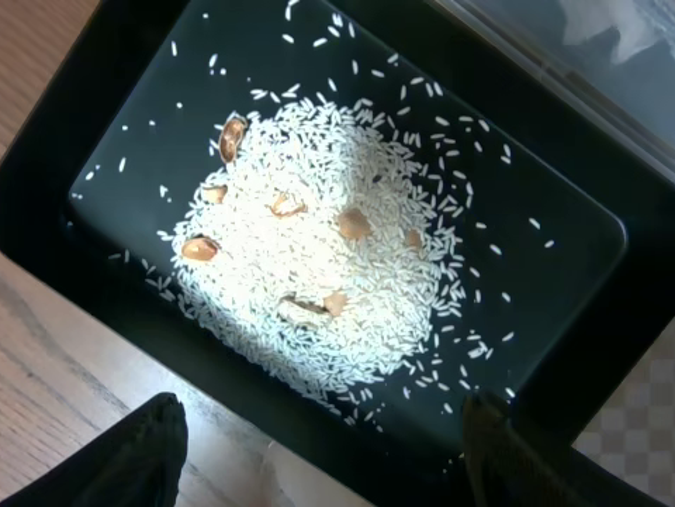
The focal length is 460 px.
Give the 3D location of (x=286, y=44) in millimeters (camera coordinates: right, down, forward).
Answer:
(-25, -102, 222)

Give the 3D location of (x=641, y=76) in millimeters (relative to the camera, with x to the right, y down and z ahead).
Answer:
(142, -83, 217)

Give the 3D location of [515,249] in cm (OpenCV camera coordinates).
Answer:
(9.0, -0.2, 23.5)

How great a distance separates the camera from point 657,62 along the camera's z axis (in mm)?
213

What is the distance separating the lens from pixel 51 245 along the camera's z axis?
217 mm

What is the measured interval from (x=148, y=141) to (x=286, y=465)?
186 mm

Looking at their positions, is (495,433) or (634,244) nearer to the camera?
(495,433)

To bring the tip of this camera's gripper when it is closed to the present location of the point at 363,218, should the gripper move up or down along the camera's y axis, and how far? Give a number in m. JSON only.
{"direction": "up", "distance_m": 0.051}

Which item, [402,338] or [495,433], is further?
[402,338]

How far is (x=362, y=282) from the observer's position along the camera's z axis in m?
0.232

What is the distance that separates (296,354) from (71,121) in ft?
0.506

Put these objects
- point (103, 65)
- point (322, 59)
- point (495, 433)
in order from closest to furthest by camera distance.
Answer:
point (495, 433), point (103, 65), point (322, 59)

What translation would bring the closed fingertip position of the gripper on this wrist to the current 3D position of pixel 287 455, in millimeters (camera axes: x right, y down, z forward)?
(-23, 76, 152)

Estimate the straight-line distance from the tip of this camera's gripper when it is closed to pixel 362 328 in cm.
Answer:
14.1

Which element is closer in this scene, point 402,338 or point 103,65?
point 103,65

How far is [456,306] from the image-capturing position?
0.777 feet

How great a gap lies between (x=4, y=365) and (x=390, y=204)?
222 mm

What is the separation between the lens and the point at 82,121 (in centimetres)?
20.9

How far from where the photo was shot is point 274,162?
0.226 metres

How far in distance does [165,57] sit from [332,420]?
20.3cm

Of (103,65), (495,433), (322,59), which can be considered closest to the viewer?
(495,433)

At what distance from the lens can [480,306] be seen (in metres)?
0.237

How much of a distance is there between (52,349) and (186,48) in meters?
0.172

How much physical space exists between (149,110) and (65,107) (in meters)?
0.039

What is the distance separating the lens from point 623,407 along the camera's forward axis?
0.806 ft

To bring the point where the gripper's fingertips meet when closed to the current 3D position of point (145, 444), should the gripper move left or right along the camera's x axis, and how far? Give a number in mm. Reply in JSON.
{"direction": "left", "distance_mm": 27}

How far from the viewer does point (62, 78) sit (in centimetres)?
18.5
